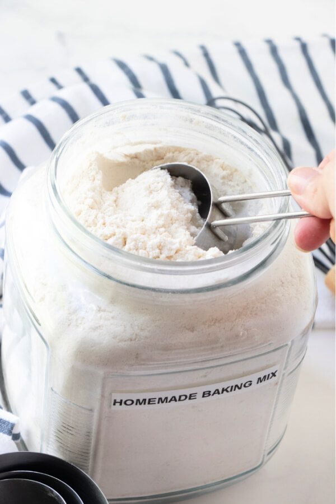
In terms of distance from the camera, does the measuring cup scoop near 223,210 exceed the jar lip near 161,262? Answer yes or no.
Yes

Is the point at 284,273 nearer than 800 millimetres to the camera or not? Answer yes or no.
Yes

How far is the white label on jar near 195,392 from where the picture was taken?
467 millimetres

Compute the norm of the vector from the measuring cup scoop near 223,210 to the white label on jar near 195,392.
101 millimetres

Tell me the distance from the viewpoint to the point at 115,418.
474 millimetres

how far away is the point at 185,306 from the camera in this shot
450 millimetres

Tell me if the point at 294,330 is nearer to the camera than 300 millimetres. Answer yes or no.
No

